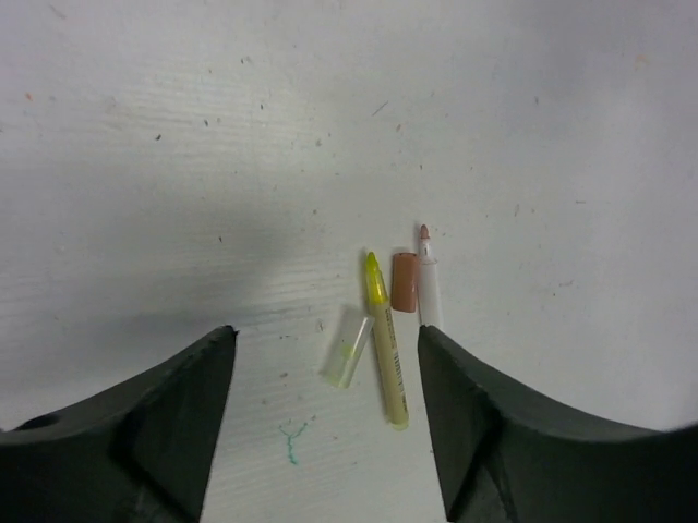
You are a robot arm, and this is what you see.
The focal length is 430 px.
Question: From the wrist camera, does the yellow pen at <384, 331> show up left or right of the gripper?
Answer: Right.

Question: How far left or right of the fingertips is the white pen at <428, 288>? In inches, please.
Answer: Right by 2 inches.

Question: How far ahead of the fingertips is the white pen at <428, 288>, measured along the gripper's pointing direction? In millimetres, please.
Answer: 62 millimetres.

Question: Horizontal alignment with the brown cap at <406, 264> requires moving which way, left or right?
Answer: Right.

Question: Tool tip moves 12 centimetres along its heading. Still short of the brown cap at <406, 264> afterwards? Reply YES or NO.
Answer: NO.

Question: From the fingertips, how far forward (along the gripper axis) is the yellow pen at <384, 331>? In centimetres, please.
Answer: 4 centimetres.

